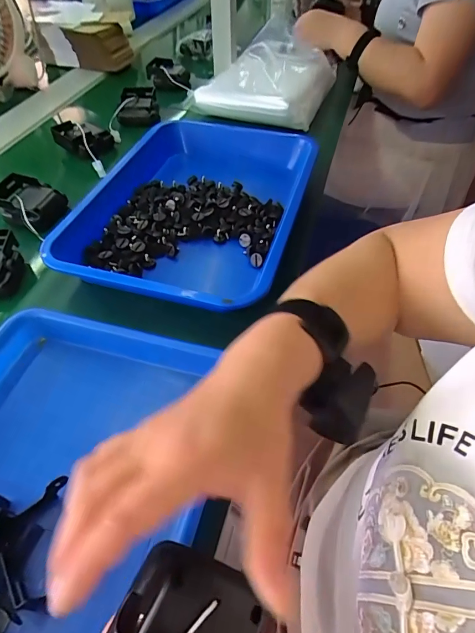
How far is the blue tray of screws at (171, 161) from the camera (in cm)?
54.3
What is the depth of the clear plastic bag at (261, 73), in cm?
77.4
